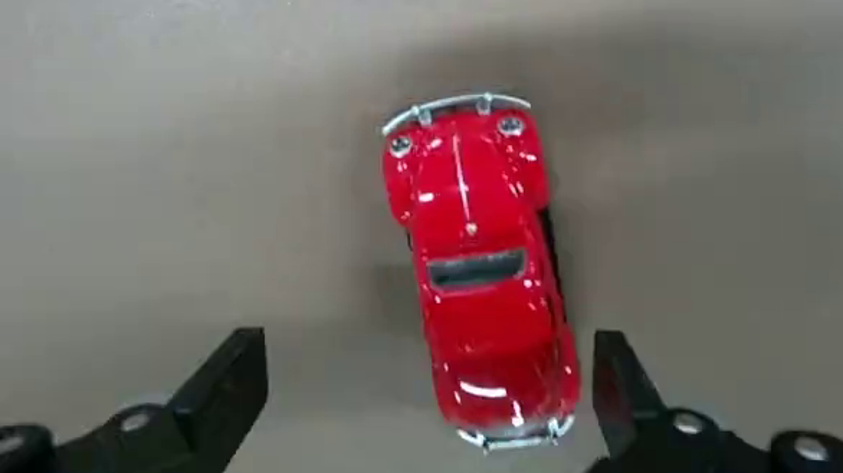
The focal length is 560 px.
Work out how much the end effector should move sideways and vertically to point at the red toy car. right: 0.5 inches; up: 0.9 inches
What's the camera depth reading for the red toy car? about 5.9 inches
